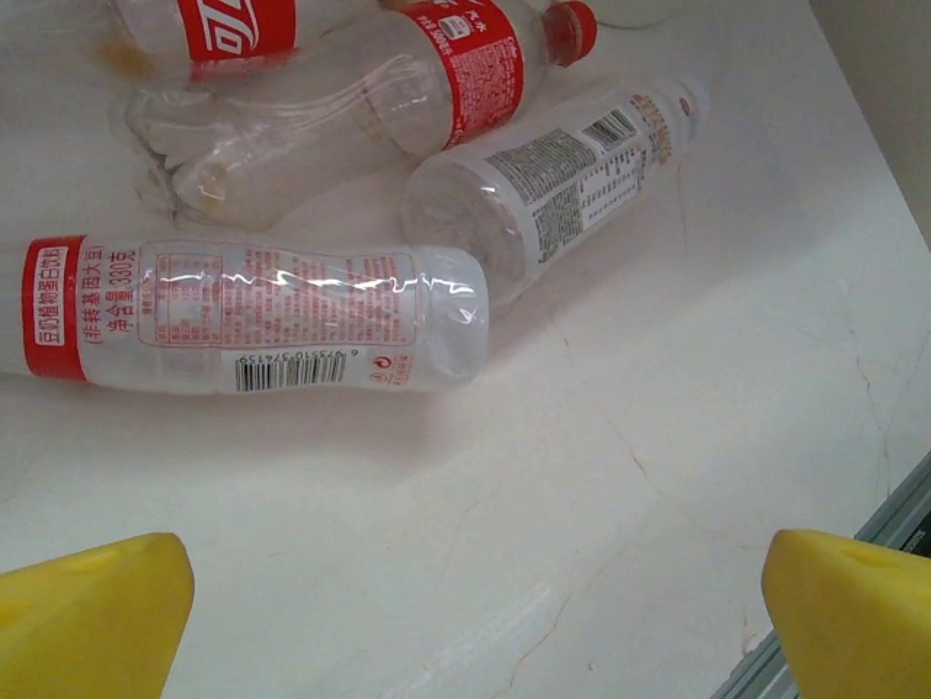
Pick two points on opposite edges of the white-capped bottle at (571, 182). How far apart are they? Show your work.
True size ≈ 5.8 cm
Endpoints: (523, 122), (604, 223)
Apparent size = sqrt((604 - 523)^2 + (223 - 122)^2) = 129 px
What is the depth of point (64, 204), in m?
0.206
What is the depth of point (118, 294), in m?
0.164
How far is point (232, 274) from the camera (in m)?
0.174
